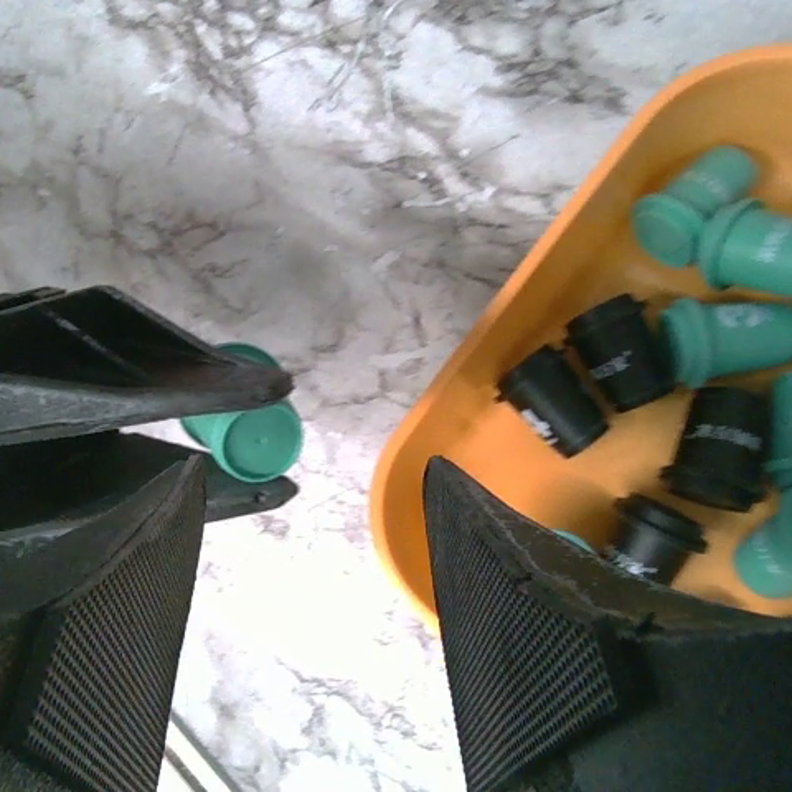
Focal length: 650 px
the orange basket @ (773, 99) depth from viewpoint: 236mm.
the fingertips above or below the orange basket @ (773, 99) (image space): Below.
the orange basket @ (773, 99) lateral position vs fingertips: Right 171mm.
